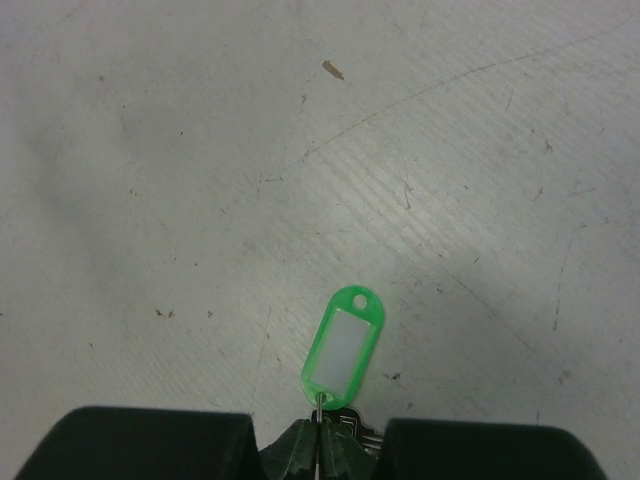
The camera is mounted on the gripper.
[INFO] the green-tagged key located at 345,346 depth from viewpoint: 14.9 centimeters
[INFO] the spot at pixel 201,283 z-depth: 17.1 centimeters
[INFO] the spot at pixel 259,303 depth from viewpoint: 16.3 centimeters
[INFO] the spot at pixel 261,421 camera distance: 15.8 centimeters
